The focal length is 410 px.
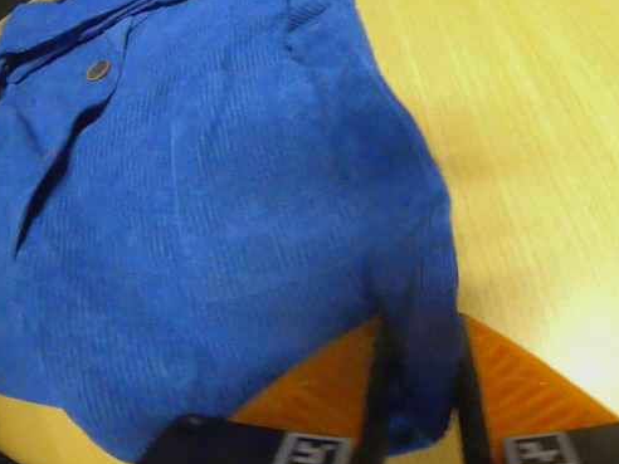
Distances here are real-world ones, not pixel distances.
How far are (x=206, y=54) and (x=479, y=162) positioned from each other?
20.1cm

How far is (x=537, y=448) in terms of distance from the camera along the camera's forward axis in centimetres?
6.3

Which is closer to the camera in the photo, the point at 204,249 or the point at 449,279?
the point at 449,279

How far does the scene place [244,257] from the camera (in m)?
0.179

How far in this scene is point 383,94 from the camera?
0.605 ft

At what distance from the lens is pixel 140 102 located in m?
0.245

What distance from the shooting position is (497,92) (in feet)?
0.593

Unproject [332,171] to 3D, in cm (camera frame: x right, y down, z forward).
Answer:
(1.0, -3.1, 18.4)

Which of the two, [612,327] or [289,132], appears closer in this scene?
[612,327]

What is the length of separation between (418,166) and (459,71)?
0.080 meters

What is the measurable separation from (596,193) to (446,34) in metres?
0.142

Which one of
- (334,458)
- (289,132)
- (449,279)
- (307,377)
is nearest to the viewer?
(334,458)

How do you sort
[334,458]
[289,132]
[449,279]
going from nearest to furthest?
1. [334,458]
2. [449,279]
3. [289,132]

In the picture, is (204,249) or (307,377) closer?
(307,377)

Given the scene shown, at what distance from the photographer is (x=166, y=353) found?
6.69 inches

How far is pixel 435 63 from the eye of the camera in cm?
19.9

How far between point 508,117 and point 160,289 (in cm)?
19.6

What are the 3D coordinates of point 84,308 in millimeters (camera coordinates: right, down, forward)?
(-120, 49, 186)

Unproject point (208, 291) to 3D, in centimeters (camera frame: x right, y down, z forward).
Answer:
(-4.7, 3.1, 17.8)

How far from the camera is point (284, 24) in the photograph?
0.242 meters

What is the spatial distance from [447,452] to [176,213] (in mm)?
173

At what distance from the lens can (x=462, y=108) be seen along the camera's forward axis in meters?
0.183
